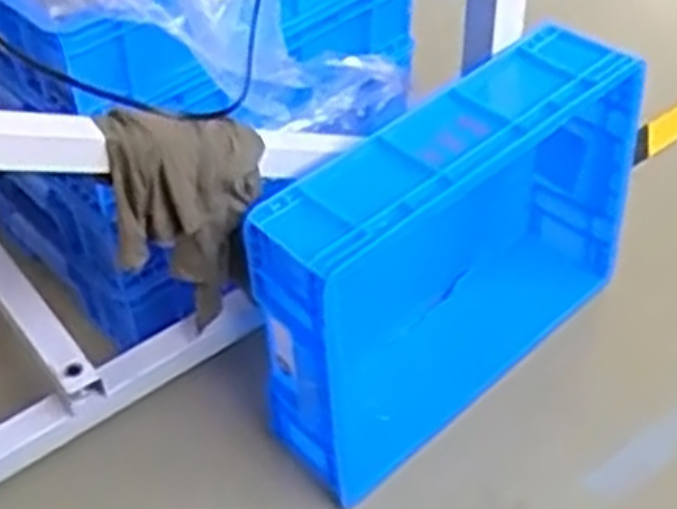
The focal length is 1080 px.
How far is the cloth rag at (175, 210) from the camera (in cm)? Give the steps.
Endpoints: (199, 119), (199, 332)
Physical span: about 17.6 cm
Apparent span = 332 - 119 = 213 px
Depth = focal length * physical span / apparent span = 1080 * 17.6 / 213 = 89.2 cm
